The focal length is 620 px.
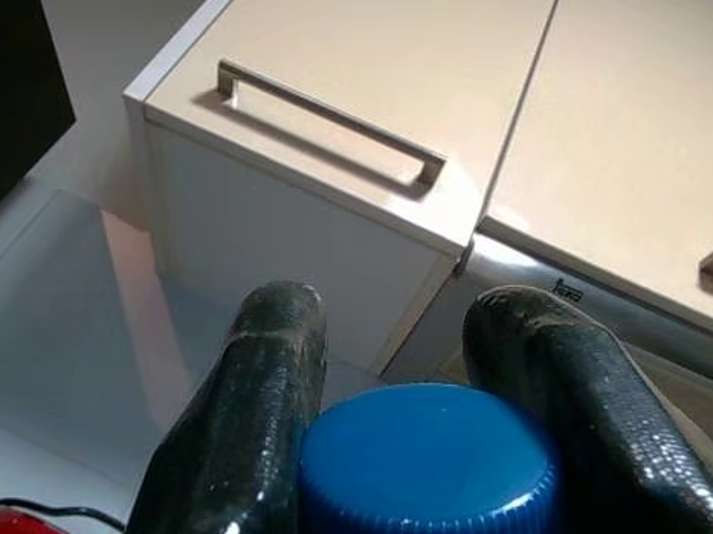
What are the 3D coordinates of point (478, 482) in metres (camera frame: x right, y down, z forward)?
(0.012, 0.022, 0.062)

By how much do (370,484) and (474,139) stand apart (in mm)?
502

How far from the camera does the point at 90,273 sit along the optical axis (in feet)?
2.60

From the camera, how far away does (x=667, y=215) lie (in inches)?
20.94

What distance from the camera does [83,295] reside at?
0.78 meters

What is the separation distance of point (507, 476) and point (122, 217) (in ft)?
2.73

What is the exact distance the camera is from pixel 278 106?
1.671 ft

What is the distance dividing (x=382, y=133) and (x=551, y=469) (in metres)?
0.45

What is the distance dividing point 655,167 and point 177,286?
1.876ft

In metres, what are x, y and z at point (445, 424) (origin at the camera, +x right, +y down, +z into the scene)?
(0.010, 0.018, 0.069)

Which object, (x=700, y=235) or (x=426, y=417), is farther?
(x=700, y=235)

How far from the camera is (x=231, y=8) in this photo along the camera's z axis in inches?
21.90

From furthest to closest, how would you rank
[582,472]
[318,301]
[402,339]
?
[402,339], [318,301], [582,472]

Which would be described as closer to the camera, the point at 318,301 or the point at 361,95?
the point at 318,301

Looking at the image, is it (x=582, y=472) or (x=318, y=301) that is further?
(x=318, y=301)

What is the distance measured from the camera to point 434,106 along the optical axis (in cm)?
54.4

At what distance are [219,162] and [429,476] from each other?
18.98 inches

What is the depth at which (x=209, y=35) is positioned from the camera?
53.6cm

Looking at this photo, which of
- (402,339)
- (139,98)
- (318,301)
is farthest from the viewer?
(402,339)

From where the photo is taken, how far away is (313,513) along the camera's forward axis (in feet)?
0.20

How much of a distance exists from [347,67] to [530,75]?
0.611ft

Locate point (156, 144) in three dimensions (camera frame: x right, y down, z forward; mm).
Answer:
(-173, -106, 530)

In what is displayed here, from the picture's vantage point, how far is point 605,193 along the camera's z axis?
20.93 inches
